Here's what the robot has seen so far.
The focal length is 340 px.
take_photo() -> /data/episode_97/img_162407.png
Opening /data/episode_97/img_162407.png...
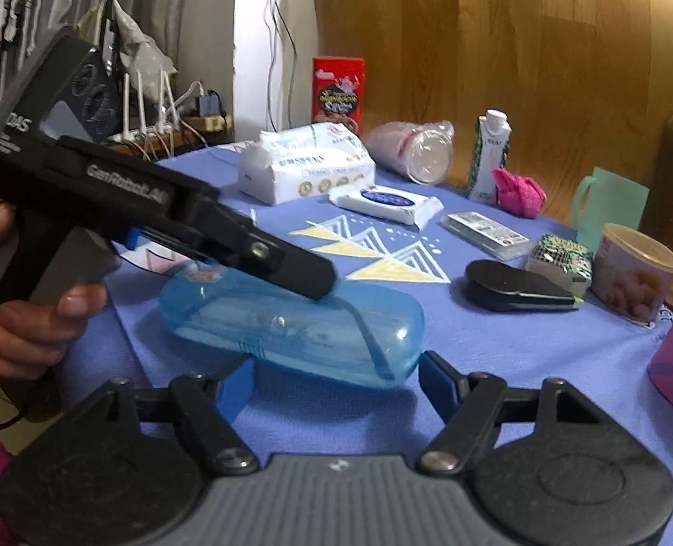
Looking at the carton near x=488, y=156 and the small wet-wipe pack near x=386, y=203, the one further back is the carton.
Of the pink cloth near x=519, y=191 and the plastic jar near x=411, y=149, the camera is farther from the plastic jar.
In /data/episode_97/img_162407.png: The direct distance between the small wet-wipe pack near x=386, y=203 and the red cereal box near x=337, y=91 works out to 30 centimeters.
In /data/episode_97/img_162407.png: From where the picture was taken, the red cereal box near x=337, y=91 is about 52 centimeters away.
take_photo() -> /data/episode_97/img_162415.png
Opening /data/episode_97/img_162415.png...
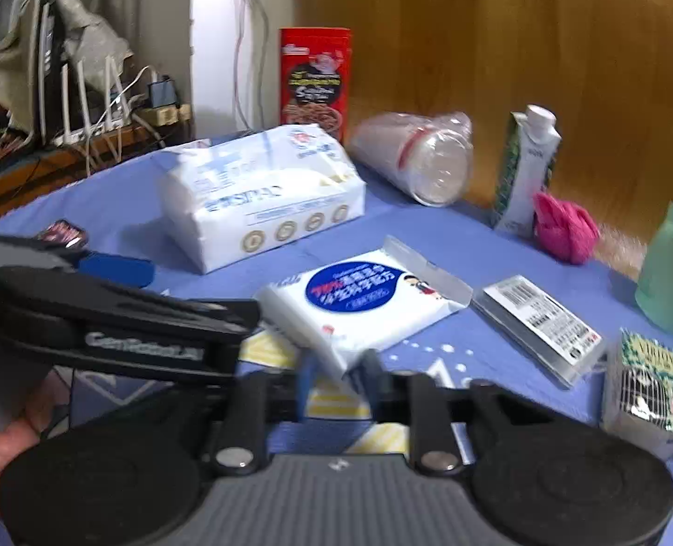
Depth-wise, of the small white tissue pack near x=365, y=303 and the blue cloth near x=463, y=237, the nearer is the small white tissue pack.
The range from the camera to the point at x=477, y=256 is 27 centimeters.
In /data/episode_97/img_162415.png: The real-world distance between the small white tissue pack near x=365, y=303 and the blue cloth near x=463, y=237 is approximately 15 centimeters.
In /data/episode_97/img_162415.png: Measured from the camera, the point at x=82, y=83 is 46 centimeters away.
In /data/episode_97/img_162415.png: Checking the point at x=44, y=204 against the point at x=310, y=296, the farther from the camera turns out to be the point at x=44, y=204.
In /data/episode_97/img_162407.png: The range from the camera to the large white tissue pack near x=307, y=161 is 36 centimeters.
